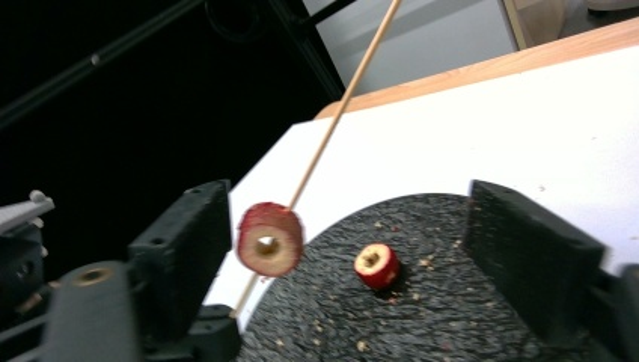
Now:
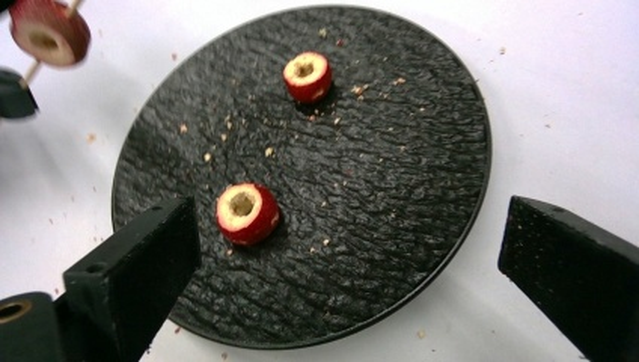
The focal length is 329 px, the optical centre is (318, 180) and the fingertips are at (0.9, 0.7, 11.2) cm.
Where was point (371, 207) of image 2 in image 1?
out of view
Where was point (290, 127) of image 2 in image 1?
[374, 315]
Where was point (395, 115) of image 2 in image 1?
[468, 274]
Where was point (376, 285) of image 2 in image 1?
out of view
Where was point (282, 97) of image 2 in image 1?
[360, 289]
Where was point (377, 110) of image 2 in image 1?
[450, 275]
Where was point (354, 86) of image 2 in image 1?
[420, 260]
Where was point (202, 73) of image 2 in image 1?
[288, 288]
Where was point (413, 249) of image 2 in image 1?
out of view
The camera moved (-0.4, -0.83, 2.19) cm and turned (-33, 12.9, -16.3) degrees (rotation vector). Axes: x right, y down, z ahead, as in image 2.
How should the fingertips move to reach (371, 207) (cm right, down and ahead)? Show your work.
Match in image 1: out of view, so can't triangulate
Estimated depth ≈ 16.1 cm
Right of the camera = (x − centre x) × depth / focal length = (371 − 318) × 16.1 / 329 = 2.6 cm
Down from the camera = (y − centre y) × depth / focal length = (207 − 180) × 16.1 / 329 = 1.3 cm
From the fingertips = (right, down, depth) − fingertips = (2.6, 1.3, 16.1) − (0.9, 0.7, 11.2) = (1.7, 0.6, 4.9) cm
If I closed now, would that point be between the fingertips? no
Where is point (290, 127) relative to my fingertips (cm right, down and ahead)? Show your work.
Match in image 1: (374, 315)
Lens distortion: small
Without the rotation = (374, 315) rotated by (33, -12.9, 16.3) degrees = (286, 118)
Disparity in y = 118 − 127 = -9 px, too small to triangulate
Estimated depth ≈ 19.9 cm
Right of the camera = (x − centre x) × depth / focal length = (290 − 318) × 19.9 / 329 = -1.7 cm
Down from the camera = (y − centre y) × depth / focal length = (127 − 180) × 19.9 / 329 = -3.2 cm
From the fingertips = (right, down, depth) − fingertips = (-1.7, -3.2, 19.9) − (0.9, 0.7, 11.2) = (-2.6, -3.9, 8.7) cm
If I closed now, would that point be between the fingertips? no
